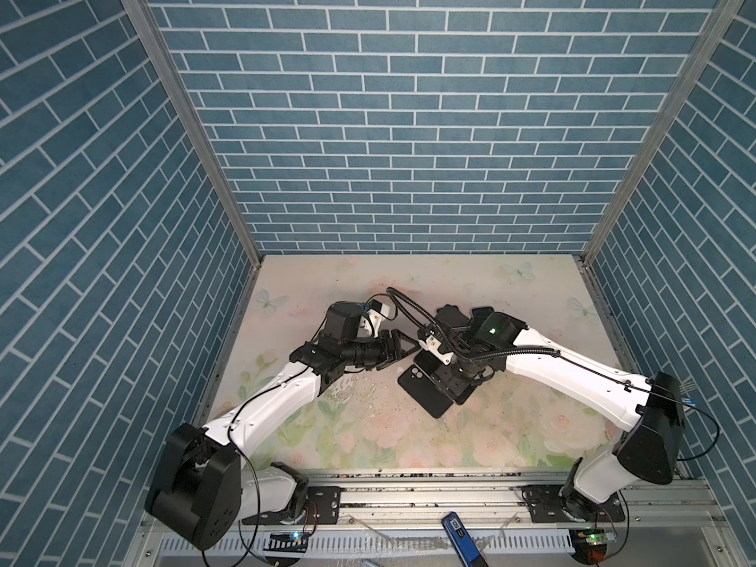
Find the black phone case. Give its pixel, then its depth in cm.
(425, 390), 92.6 cm
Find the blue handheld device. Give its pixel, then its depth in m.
(468, 552), 0.692 m
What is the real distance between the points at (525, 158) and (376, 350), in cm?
69.1
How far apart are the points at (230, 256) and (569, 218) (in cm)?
111.1
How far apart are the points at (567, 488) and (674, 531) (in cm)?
34.4
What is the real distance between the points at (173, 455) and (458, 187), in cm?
92.0
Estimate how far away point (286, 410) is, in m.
0.522
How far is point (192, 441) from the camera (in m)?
0.422
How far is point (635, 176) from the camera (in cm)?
101.2
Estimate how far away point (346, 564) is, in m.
0.687
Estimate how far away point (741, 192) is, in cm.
69.3
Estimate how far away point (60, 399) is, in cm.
56.0
